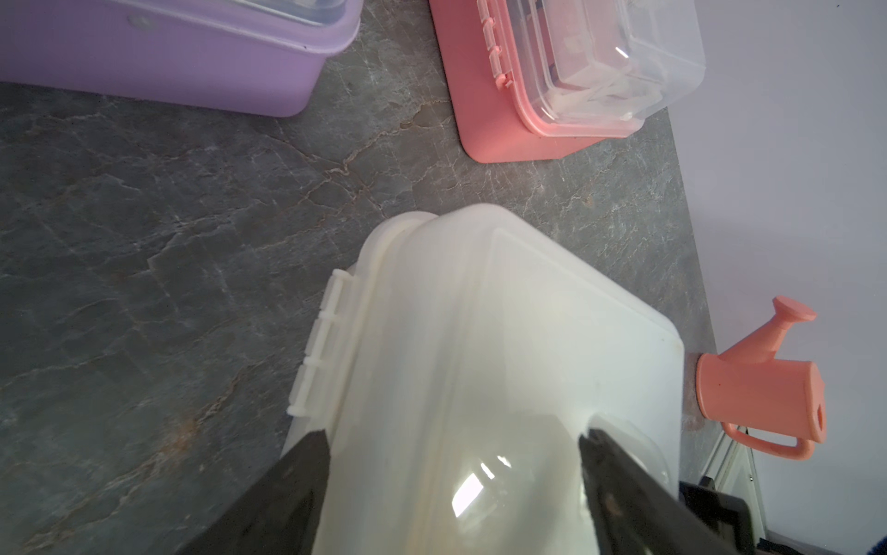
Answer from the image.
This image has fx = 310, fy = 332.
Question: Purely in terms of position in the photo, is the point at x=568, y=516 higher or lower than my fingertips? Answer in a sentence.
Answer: In the photo, the point at x=568, y=516 appears lower than the fingertips.

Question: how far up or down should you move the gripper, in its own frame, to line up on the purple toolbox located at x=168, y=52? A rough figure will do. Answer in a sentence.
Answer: To line the gripper up with the purple toolbox located at x=168, y=52 in its own frame, it must move 10 cm up.

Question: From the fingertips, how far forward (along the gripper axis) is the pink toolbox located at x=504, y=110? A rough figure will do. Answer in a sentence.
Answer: The forward distance from the fingertips along the gripper's axis to the pink toolbox located at x=504, y=110 is 16 cm.

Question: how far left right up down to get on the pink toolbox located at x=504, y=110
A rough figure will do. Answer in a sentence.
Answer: In the plane at right angles to the fingers, the tool must move to align with the pink toolbox located at x=504, y=110 by 4 cm to the right and 8 cm up.

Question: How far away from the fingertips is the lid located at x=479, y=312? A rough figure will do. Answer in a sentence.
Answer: The lid located at x=479, y=312 lies roughly 4 cm from the fingertips.

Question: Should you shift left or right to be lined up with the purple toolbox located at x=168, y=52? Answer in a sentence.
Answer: With respect to the fingers, the purple toolbox located at x=168, y=52 is located on the left.

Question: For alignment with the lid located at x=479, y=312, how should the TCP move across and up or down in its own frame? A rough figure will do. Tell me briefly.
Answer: Shift 1 cm to the right and 4 cm up.

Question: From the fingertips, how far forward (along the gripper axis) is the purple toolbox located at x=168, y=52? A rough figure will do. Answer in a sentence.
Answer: Ignoring sideways offset, the purple toolbox located at x=168, y=52 is ahead of the fingertips along the tool axis by 8 cm.

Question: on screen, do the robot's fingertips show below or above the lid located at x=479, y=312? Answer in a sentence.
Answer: In the image, the robot's fingertips are below the lid located at x=479, y=312.

